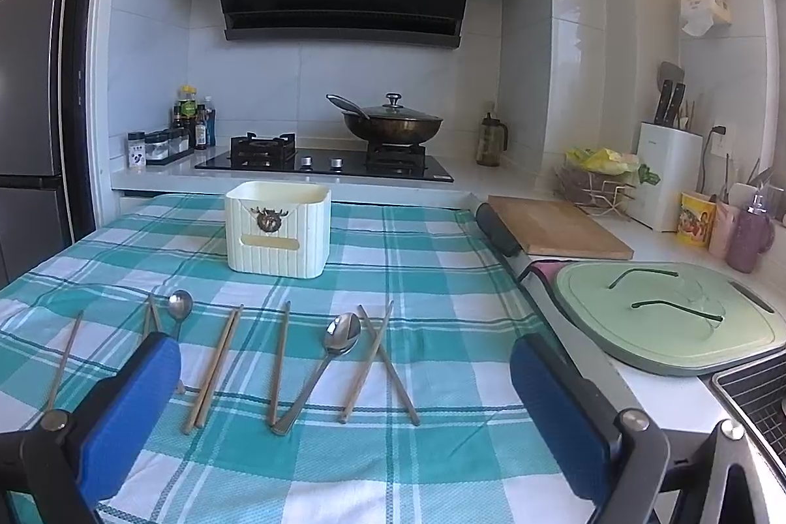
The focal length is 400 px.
distance from the box located at (279, 224) to the wok located at (381, 124) is roughly 62 centimetres
Of the cutting board located at (547, 227) and the stove located at (250, 154), the more remote from the camera is the stove.
The width across the box located at (279, 224) works out to 16 centimetres.
By my estimate, the box located at (279, 224) is 60 centimetres from the camera.
